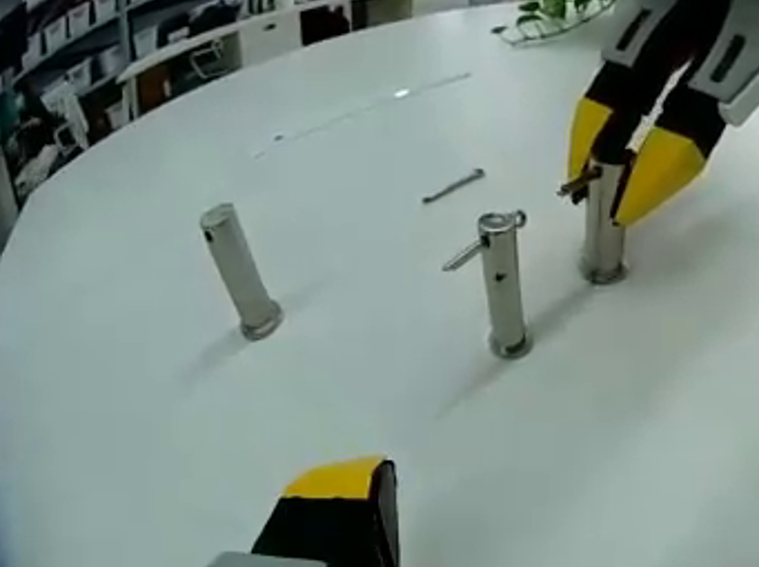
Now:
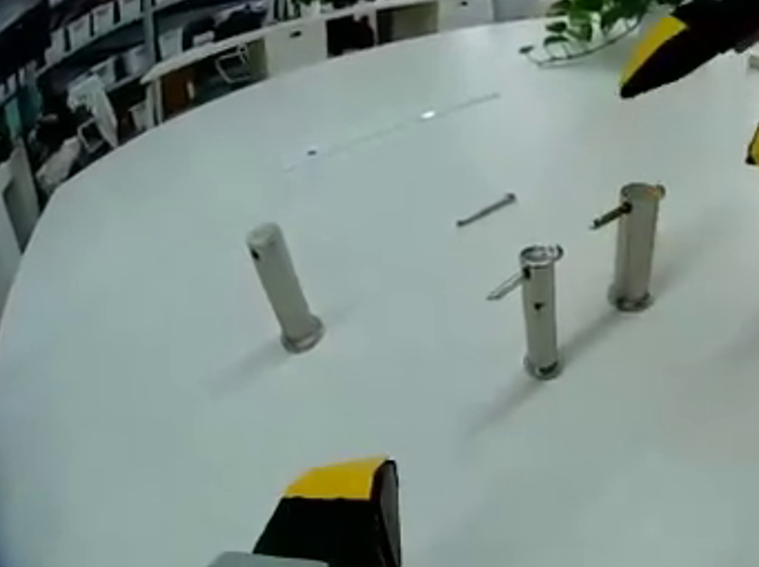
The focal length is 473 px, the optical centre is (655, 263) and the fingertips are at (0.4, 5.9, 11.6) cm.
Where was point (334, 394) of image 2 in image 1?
[299, 379]
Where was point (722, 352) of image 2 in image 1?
[701, 326]
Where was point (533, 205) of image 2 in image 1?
[501, 179]
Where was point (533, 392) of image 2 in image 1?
[500, 371]
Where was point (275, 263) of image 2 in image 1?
[230, 246]
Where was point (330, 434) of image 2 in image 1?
[299, 420]
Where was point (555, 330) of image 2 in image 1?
[520, 304]
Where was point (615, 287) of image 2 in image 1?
[586, 261]
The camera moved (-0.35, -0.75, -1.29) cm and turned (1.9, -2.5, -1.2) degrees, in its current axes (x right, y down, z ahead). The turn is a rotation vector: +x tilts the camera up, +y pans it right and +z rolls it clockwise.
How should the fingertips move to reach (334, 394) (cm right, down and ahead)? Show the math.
Same point in image 1: (299, 379)
Lens distortion: too large to triangulate
Depth ≈ 17.6 cm
Right of the camera ≈ -14.9 cm
Down from the camera ≈ 6.1 cm
Offset = (right, down, depth) - fingertips = (-14.9, 6.1, 17.6) - (0.4, 5.9, 11.6) = (-15.3, 0.2, 6.0) cm
Between the fingers? no
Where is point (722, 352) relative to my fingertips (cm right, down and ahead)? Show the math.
Same point in image 1: (701, 326)
Lens distortion: small
Without the rotation = (701, 326) rotated by (-1.9, 2.5, 1.2) degrees = (721, 344)
Parallax in y = 344 - 352 = -8 px, too small to triangulate
Depth ≈ 23.4 cm
Right of the camera = (x - centre x) * depth / focal length = (722 - 655) * 23.4 / 473 = 3.3 cm
Down from the camera = (y - centre y) * depth / focal length = (352 - 263) * 23.4 / 473 = 4.4 cm
Offset = (right, down, depth) - fingertips = (3.3, 4.4, 23.4) - (0.4, 5.9, 11.6) = (2.9, -1.5, 11.8) cm
Between the fingers? no
